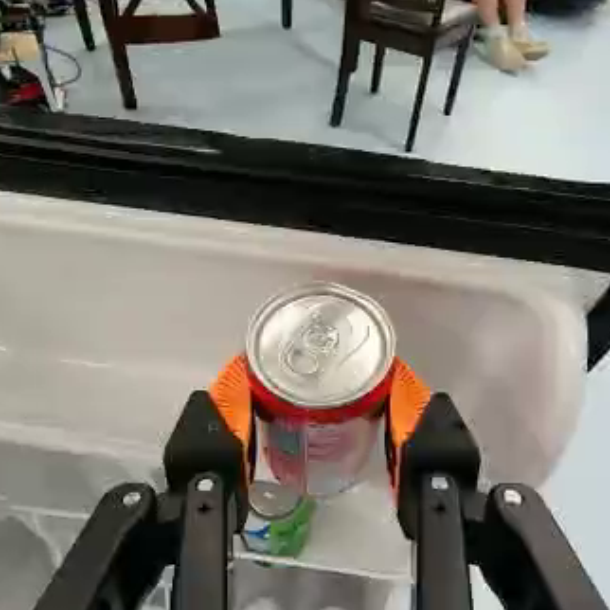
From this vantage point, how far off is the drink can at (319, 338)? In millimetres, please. 165 mm.
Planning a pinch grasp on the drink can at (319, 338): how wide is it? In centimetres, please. It measures about 4.8 cm.
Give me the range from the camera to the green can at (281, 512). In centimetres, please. Roughly 33.3 cm.
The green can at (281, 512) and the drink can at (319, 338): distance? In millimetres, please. About 223 mm apart.
